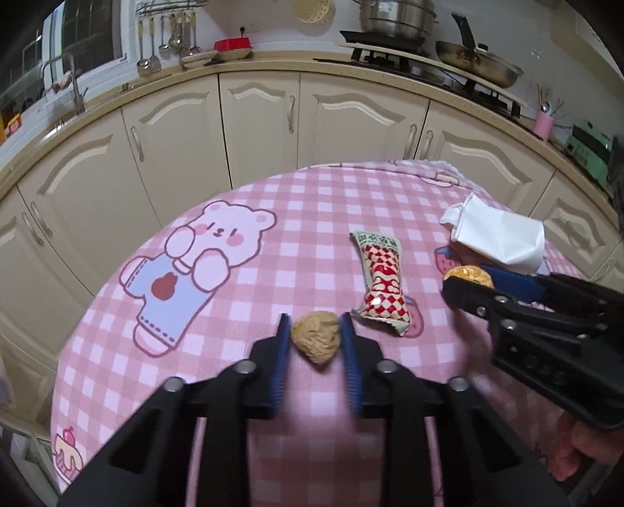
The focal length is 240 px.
the spot at pixel (507,280) depth estimate: 0.132 metres
the spot at pixel (116,245) depth estimate: 0.680 metres
the spot at pixel (178,328) depth estimate: 0.119 metres
the spot at pixel (230,262) depth estimate: 0.151 metres
the spot at pixel (376,128) depth estimate: 0.604 metres
the spot at pixel (146,394) depth estimate: 0.090 metres
the spot at pixel (420,93) depth (from camera): 0.464 metres
